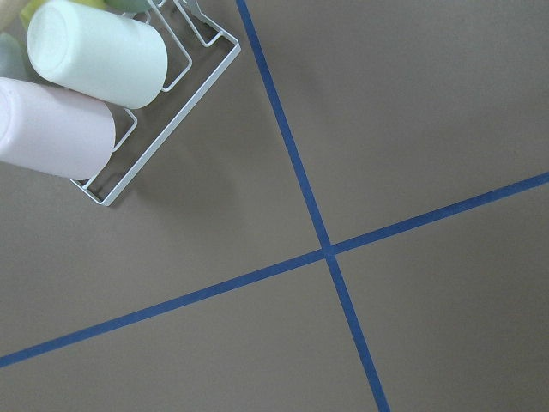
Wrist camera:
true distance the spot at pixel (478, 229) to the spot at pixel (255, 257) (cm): 21.7
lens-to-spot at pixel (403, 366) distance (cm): 37.0
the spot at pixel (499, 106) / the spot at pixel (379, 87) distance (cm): 12.0
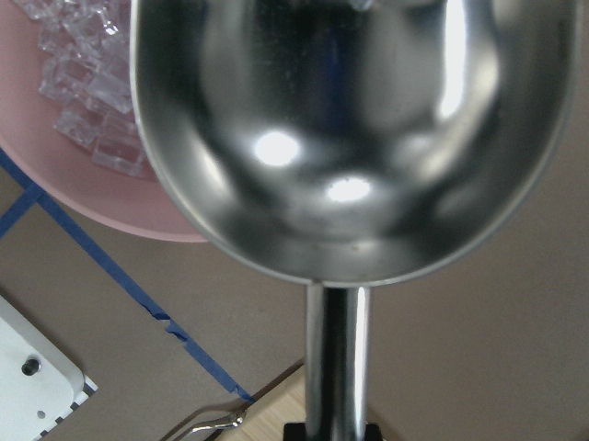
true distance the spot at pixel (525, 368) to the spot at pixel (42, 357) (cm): 34.2
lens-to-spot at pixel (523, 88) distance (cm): 9.5
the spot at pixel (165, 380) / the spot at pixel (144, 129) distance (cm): 26.5
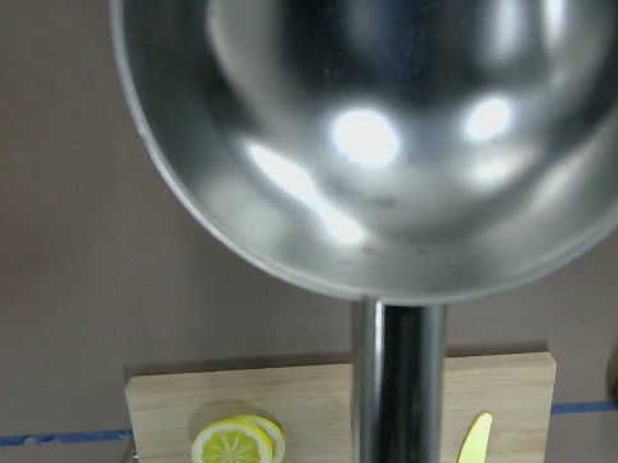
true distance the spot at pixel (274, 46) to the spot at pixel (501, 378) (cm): 39.9
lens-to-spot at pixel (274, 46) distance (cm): 12.1
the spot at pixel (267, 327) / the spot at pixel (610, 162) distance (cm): 36.2
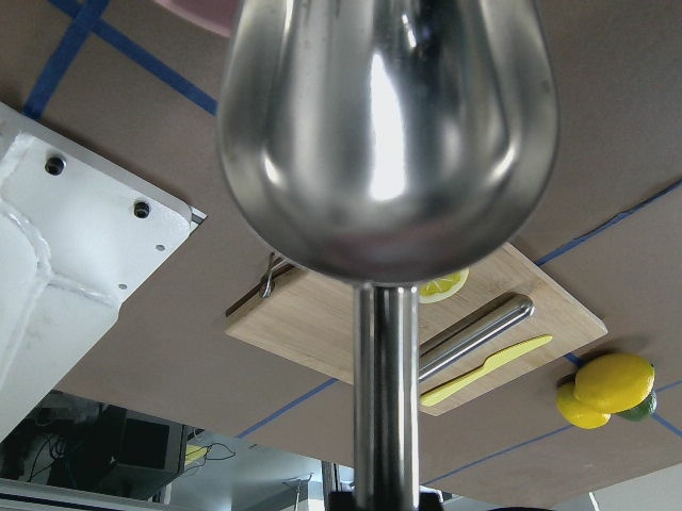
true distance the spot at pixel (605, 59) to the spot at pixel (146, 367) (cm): 50.0
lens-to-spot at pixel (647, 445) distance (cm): 86.7
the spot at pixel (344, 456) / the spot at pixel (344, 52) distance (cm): 75.5
